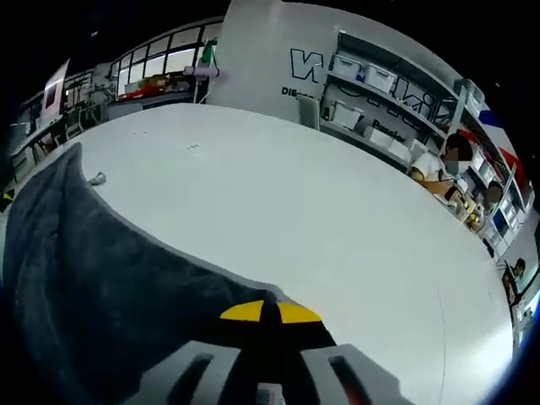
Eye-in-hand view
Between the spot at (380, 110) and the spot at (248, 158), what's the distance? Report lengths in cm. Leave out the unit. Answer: 232.5
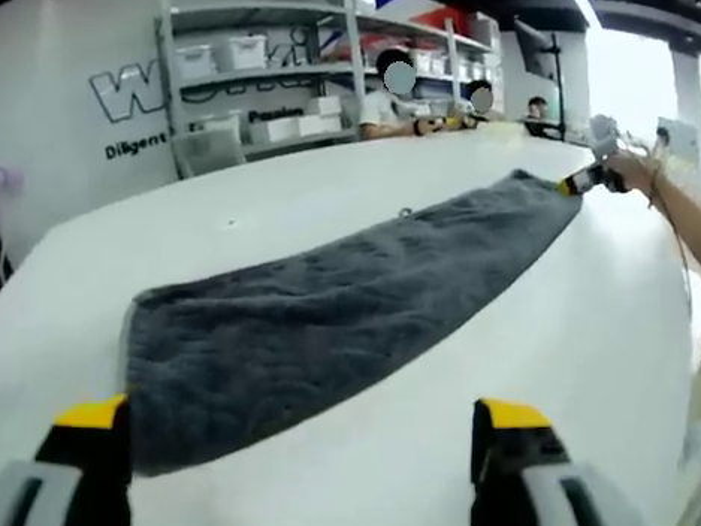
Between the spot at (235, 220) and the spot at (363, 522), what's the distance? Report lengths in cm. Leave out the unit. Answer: 45.5
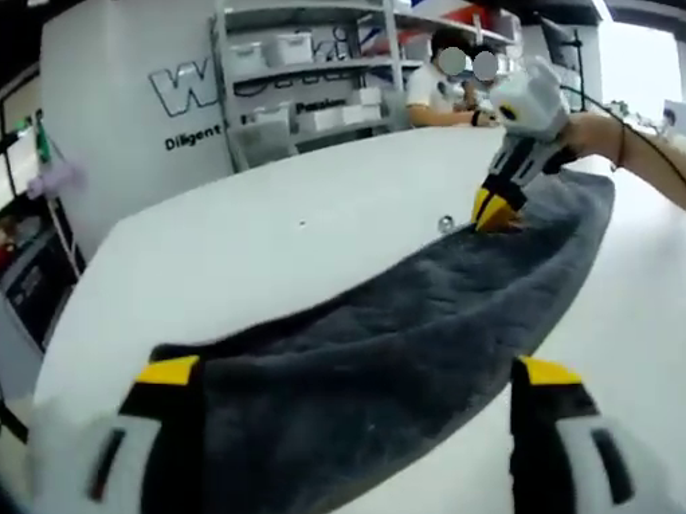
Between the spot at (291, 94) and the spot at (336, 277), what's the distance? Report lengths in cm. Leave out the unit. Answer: 259.6
